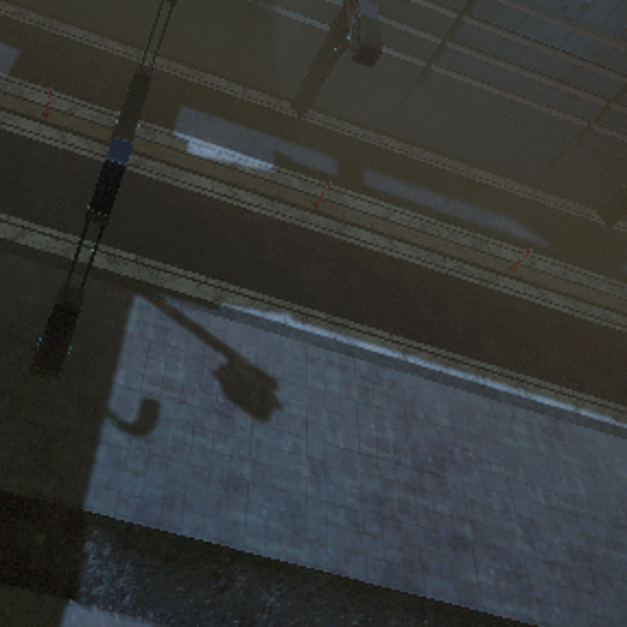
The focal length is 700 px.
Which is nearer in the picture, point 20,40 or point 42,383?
point 42,383

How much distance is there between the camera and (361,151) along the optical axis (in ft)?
76.1

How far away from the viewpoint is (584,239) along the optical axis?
25661mm

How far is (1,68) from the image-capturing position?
18.1 metres

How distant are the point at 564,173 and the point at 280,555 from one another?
17816 millimetres

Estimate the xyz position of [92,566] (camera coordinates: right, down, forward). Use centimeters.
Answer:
(-409, 444, 1340)

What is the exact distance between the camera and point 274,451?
611 inches

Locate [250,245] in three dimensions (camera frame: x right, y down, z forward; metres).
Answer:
(-1.74, -1.89, 18.52)

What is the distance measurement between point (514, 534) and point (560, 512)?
1588mm

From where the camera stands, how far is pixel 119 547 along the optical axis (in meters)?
13.5

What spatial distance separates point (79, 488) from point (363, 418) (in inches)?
262

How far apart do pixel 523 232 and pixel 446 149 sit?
12.5 feet

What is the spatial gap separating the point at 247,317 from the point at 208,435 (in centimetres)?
326

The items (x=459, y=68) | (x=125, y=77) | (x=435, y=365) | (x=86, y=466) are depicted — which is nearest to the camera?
(x=86, y=466)

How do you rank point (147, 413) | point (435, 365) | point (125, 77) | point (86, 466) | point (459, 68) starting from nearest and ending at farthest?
point (86, 466), point (147, 413), point (435, 365), point (125, 77), point (459, 68)

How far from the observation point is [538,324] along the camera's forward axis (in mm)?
21795

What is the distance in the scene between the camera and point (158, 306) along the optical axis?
636 inches

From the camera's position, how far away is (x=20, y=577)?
1292 cm

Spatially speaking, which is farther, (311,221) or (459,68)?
(459,68)

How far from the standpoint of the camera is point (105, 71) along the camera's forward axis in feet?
65.7

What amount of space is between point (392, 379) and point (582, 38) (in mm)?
12172

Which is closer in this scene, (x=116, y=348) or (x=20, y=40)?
(x=116, y=348)

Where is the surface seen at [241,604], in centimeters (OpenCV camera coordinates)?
(-149, 521, 1436)
